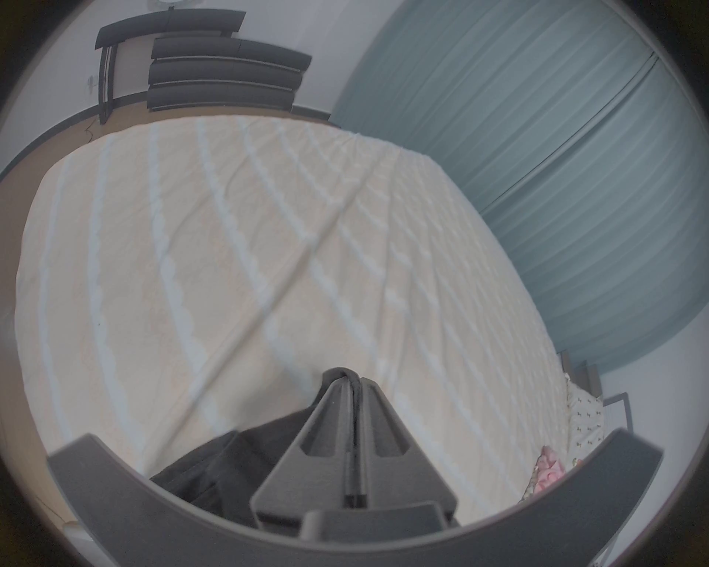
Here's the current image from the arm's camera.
<question>Tell which is farther away: pixel column 185, row 226 or pixel column 226, row 375.
[A] pixel column 226, row 375 [B] pixel column 185, row 226</question>
<answer>[B] pixel column 185, row 226</answer>
<question>How far does the camera sit from pixel column 510, row 379?
[A] 0.496 m [B] 0.336 m</question>
<answer>[B] 0.336 m</answer>
<question>how about pixel column 239, row 257, is it farther than 0.1 m from the camera
[A] Yes [B] No</question>
<answer>[A] Yes</answer>
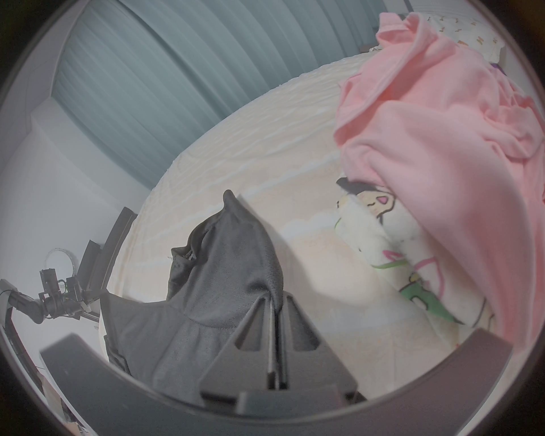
<question>Tell which is farther away: pixel column 316, row 207 or pixel column 348, row 171.
[A] pixel column 316, row 207 [B] pixel column 348, row 171</question>
<answer>[A] pixel column 316, row 207</answer>
<question>How far does the camera sit from pixel column 262, row 125?
[A] 0.633 m [B] 0.180 m [C] 0.337 m</question>
<answer>[C] 0.337 m</answer>
<question>how about pixel column 390, row 225, is it farther than 0.11 m from the camera
[A] No [B] Yes</question>
<answer>[A] No</answer>
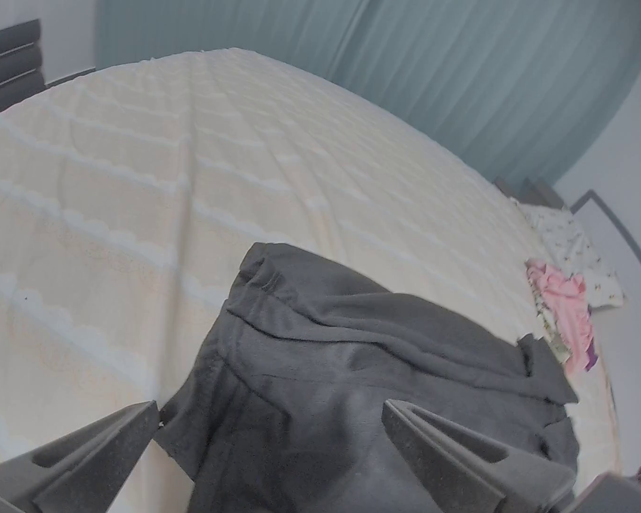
<question>Tell which is farther away: pixel column 429, row 203 or pixel column 187, row 128.
[A] pixel column 429, row 203 [B] pixel column 187, row 128</question>
<answer>[A] pixel column 429, row 203</answer>
<question>How far does the camera sit from pixel column 247, row 406?
[A] 0.205 m [B] 0.037 m [C] 0.065 m [D] 0.115 m</question>
<answer>[D] 0.115 m</answer>
<question>how about pixel column 114, row 429, is it farther than 0.03 m from the camera
[A] No [B] Yes</question>
<answer>[B] Yes</answer>
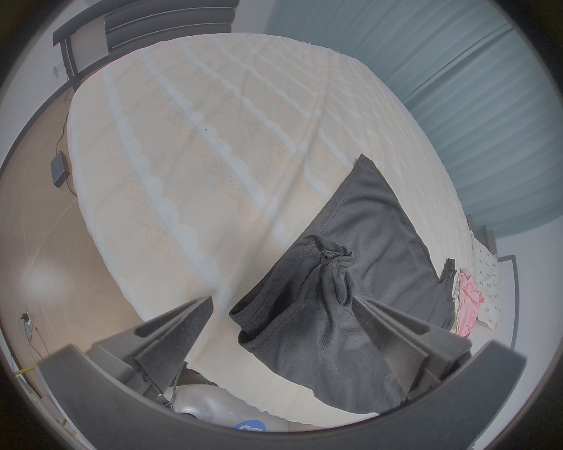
<question>Tell which is farther away: pixel column 264, row 260 or pixel column 387, row 236.
[A] pixel column 387, row 236 [B] pixel column 264, row 260</question>
<answer>[A] pixel column 387, row 236</answer>
<question>How far does the camera sit from pixel column 163, row 106?
[A] 0.059 m [B] 0.125 m [C] 0.028 m</question>
<answer>[B] 0.125 m</answer>
<question>how about pixel column 291, row 153, is it farther than 0.07 m from the camera
[A] Yes [B] No</question>
<answer>[A] Yes</answer>
